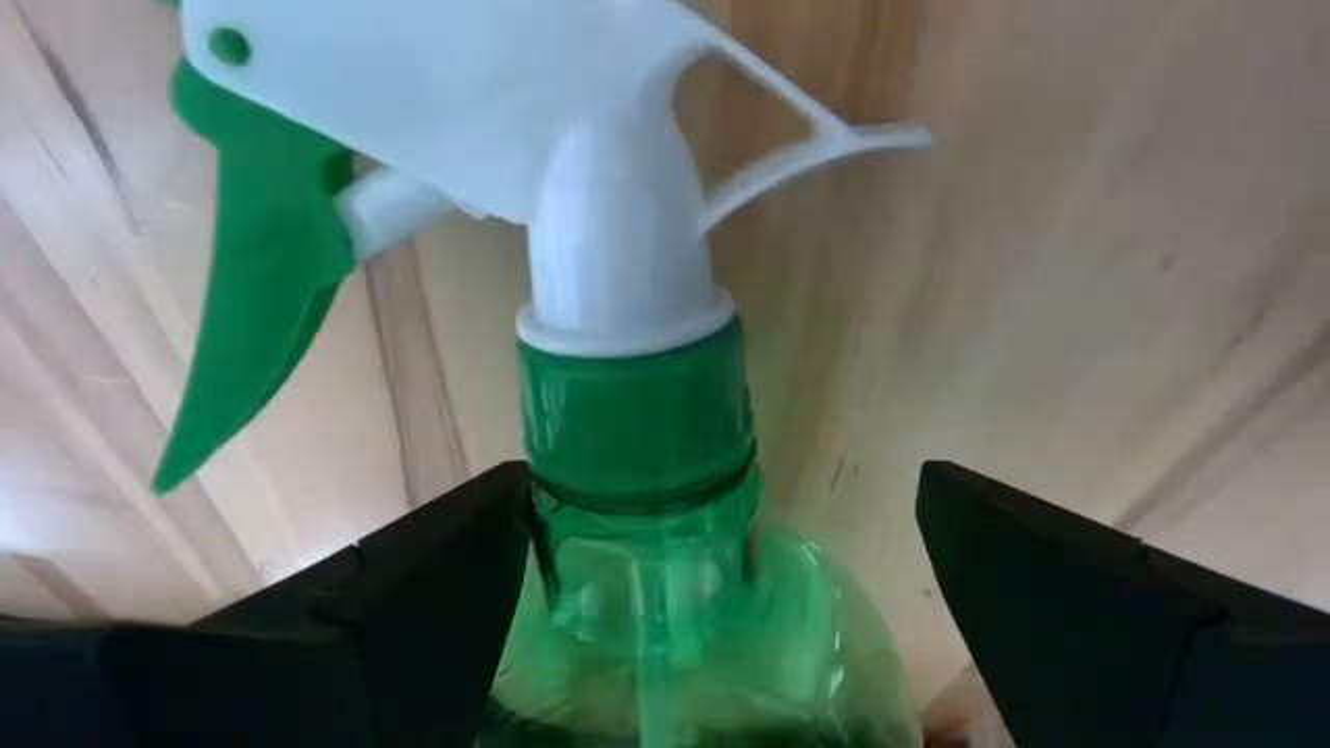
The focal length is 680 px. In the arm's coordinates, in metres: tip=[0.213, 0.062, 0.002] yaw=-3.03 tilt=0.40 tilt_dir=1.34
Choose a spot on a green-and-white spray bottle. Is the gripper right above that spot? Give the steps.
Green-and-white spray bottle: at (699, 636)
Spot straight below the gripper: (732, 497)
Error right in the image ~ -0.002 m
Error up in the image ~ -0.003 m
Image right, in the arm's axes = (cos(yaw), sin(yaw)) = (cos(-3.03), sin(-3.03)) = (-0.994, -0.111)
Image up, in the arm's axes = (-sin(yaw), cos(yaw)) = (0.111, -0.994)
Move = error right * image right + error up * image up = -0.002 * (-0.994, -0.111) + (-0.003) * (0.111, -0.994) = (0.002, 0.003) m
New position = tip + move = (0.213, 0.062) + (0.002, 0.003) = (0.215, 0.065) m
Length of the move = sqrt(0.002**2 + 0.003**2) = 0.004 m
Lined up (within 0.02 m)? 0.004 < 0.02, so yes
